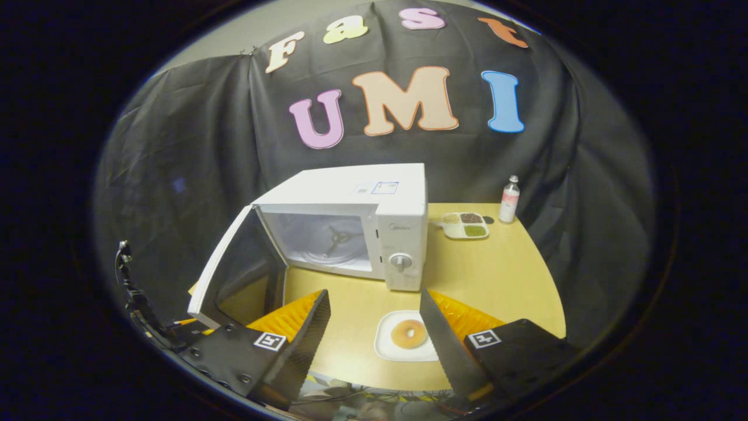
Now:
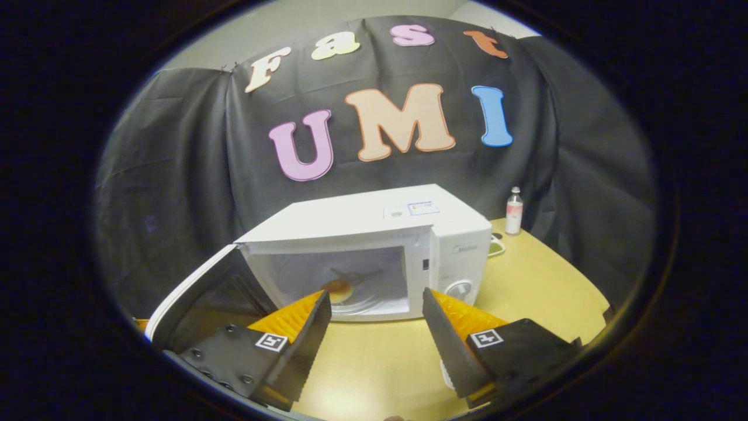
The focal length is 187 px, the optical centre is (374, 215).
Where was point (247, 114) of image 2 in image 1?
[269, 92]
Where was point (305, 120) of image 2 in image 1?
[319, 98]
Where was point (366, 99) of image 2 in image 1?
[371, 81]
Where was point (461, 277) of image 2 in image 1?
[400, 250]
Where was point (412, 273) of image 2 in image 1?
[369, 240]
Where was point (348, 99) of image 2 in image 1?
[355, 81]
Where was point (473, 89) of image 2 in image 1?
[483, 73]
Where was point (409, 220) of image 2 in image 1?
[366, 197]
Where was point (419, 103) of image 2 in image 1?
[424, 85]
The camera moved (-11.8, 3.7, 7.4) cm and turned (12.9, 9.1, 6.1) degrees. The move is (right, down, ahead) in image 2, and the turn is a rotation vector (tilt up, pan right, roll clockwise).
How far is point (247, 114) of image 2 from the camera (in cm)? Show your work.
Match in image 1: (269, 92)
Lens distortion: too large to triangulate
Depth: about 58.2 cm
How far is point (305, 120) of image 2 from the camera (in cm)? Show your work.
Match in image 1: (319, 98)
Lens distortion: too large to triangulate
Depth: about 59.8 cm
